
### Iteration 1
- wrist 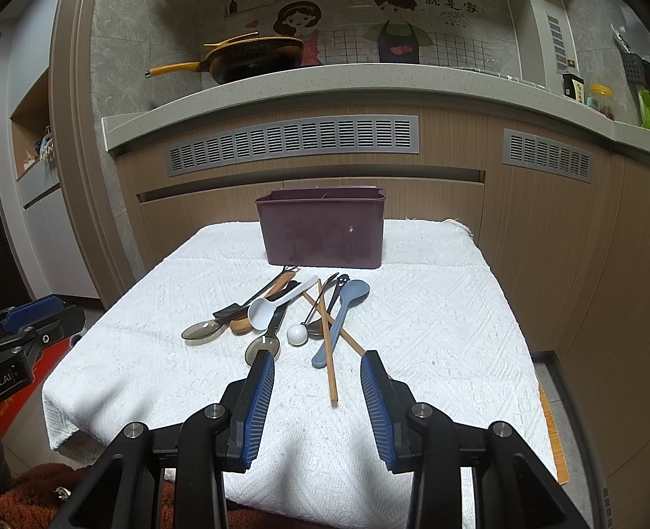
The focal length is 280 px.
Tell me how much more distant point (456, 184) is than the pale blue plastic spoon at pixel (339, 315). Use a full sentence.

Subtracting the depth of the pale blue plastic spoon at pixel (339, 315) from that of point (456, 184) gives 22.9 cm.

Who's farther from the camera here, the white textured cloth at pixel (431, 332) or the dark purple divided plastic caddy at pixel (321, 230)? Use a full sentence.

Of the white textured cloth at pixel (431, 332) and the dark purple divided plastic caddy at pixel (321, 230), the more distant from the viewpoint is the dark purple divided plastic caddy.

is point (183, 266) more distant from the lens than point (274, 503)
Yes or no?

Yes

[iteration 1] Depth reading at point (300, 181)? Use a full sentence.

The camera is separated from point (300, 181) by 58.9 cm.


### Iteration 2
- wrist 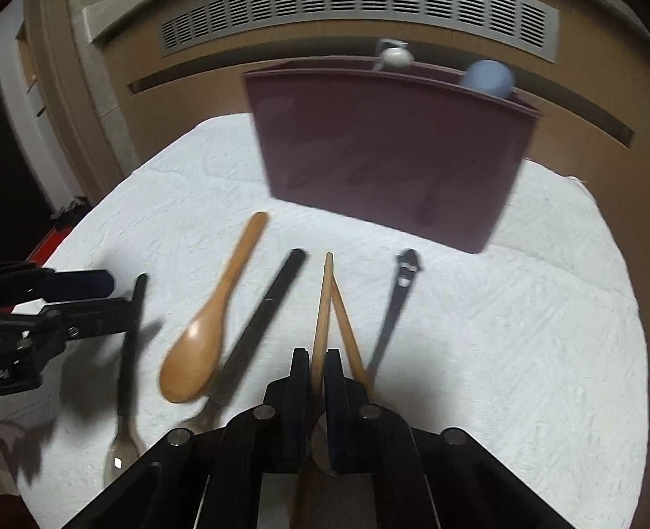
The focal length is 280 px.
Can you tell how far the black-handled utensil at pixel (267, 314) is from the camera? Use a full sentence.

From the lens, the black-handled utensil at pixel (267, 314) is about 14.8 cm away.

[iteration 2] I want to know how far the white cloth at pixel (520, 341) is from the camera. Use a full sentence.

The range from the camera to the white cloth at pixel (520, 341) is 12.8 cm.

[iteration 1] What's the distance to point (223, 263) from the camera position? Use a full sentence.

Point (223, 263) has a depth from the camera of 46.4 cm.

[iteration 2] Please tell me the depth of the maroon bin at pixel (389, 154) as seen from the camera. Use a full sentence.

The distance from the camera to the maroon bin at pixel (389, 154) is 15.2 cm.

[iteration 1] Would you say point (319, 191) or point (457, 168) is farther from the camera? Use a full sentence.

Checking point (319, 191) against point (457, 168), the farther from the camera turns out to be point (457, 168).

